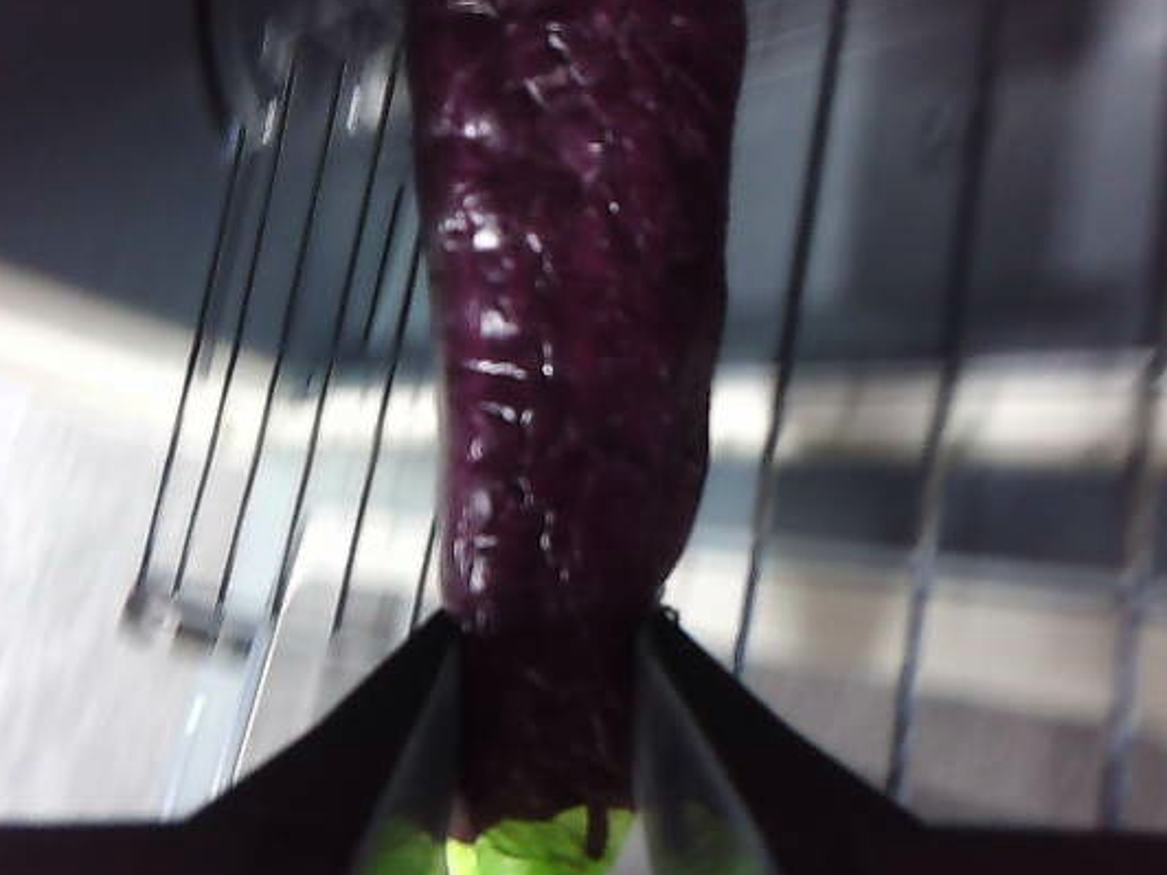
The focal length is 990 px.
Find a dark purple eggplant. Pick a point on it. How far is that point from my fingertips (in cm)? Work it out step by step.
Where the fingertips would meet: at (551, 632), depth ≈ 13.4 cm
Dark purple eggplant: at (575, 44), depth ≈ 10.0 cm
Ahead = object depth - fingertip depth = 10.0 - 13.4 = -3.4 cm
Right of the fingertips ≈ 0.2 cm
Down from the fingertips ≈ -6.6 cm
Distance = √(ahead² + right² + down²) = √((-3.4)² + 0.2² + (-6.6)²) = 7.4 cm
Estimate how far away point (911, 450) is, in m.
0.20
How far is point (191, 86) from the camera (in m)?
0.28
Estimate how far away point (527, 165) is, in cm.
10.3
